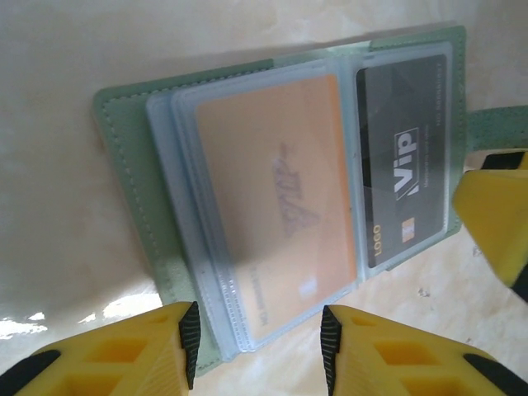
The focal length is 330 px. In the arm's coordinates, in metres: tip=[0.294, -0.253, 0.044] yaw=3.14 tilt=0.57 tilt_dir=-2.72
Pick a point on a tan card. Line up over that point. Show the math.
Tan card: pixel (272, 140)
Going straight down, the gripper lands at: (226, 284)
Gap right in the image ≈ 0.018 m
Gap up in the image ≈ 0.050 m
Image right, in the arm's axes = (cos(yaw), sin(yaw)) = (cos(3.14), sin(3.14)) = (-1.000, 0.002)
Image up, in the arm's axes = (-sin(yaw), cos(yaw)) = (-0.002, -1.000)
Move = gap right · image right + gap up · image up = 0.018 · (-1.000, 0.002) + 0.050 · (-0.002, -1.000) = (-0.018, -0.050) m
Target = tip + move = (0.294, -0.253) + (-0.018, -0.050) = (0.276, -0.303) m
Length of the move = √((-0.018)² + (-0.050)²) = 0.053 m
Already lined up (within 0.02 m)? 0.053 ≥ 0.02, so no
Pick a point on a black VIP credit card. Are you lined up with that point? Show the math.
Black VIP credit card: pixel (400, 95)
Going straight down, the gripper lands at: (226, 284)
Gap right in the image ≈ 0.080 m
Gap up in the image ≈ 0.067 m
Image right, in the arm's axes = (cos(yaw), sin(yaw)) = (cos(3.14), sin(3.14)) = (-1.000, 0.002)
Image up, in the arm's axes = (-sin(yaw), cos(yaw)) = (-0.002, -1.000)
Move = gap right · image right + gap up · image up = 0.080 · (-1.000, 0.002) + 0.067 · (-0.002, -1.000) = (-0.080, -0.067) m
Target = tip + move = (0.294, -0.253) + (-0.080, -0.067) = (0.214, -0.320) m
Length of the move = √((-0.080)² + (-0.067)²) = 0.104 m
Lined up (within 0.02 m)? 0.104 ≥ 0.02, so no
